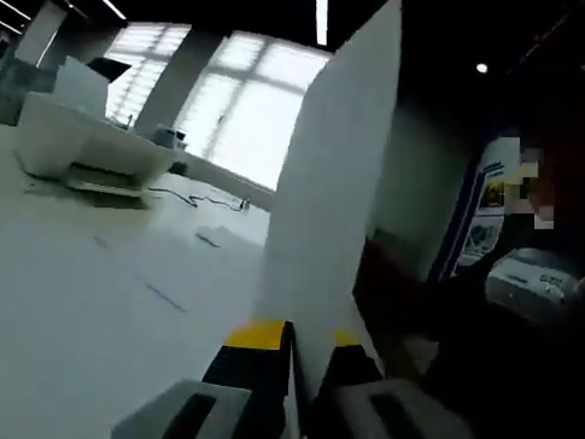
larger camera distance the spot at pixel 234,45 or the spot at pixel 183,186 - the spot at pixel 234,45
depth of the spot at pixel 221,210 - 102.9 cm
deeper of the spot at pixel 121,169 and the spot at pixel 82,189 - the spot at pixel 121,169
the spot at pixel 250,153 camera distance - 266.3 cm
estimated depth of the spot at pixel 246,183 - 265.0 cm
